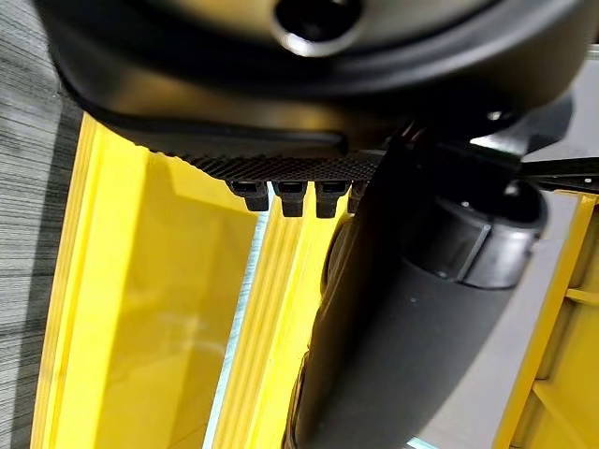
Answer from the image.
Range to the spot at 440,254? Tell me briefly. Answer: Approximately 5.3 cm.
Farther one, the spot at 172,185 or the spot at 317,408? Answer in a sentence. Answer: It would be the spot at 172,185.
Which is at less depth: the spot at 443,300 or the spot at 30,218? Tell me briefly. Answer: The spot at 443,300, by the look of it.
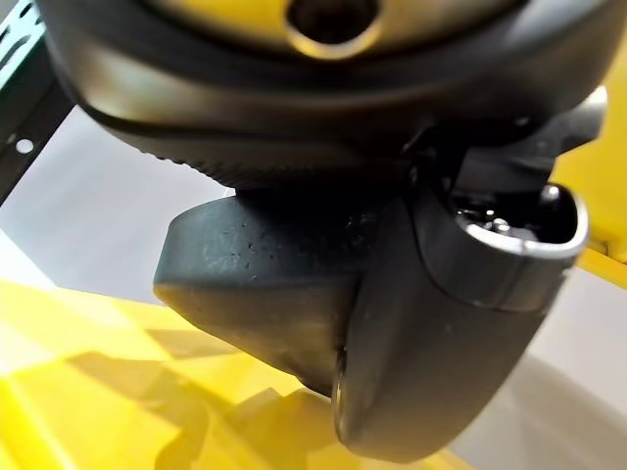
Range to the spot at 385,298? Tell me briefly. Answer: Approximately 6.2 cm.
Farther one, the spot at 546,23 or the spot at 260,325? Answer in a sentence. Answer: It would be the spot at 260,325.
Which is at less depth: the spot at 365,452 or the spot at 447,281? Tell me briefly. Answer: The spot at 447,281, by the look of it.
